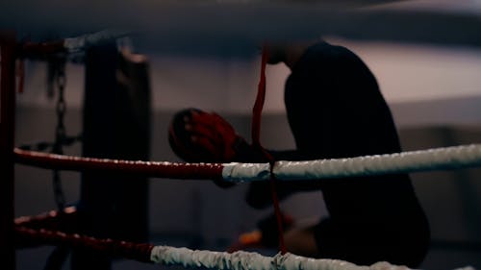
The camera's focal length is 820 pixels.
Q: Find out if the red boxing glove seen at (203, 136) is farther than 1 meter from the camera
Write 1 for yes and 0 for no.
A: 1
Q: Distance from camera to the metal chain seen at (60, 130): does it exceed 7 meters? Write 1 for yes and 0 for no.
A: 0
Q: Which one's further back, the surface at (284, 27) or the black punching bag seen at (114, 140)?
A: black punching bag seen at (114, 140)
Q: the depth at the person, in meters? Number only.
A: 2.9
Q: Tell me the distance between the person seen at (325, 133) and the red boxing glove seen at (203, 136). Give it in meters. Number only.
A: 0.4
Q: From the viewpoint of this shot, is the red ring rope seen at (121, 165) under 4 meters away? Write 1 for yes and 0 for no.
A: 1
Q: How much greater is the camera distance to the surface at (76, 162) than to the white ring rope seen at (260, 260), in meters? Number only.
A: 0.5
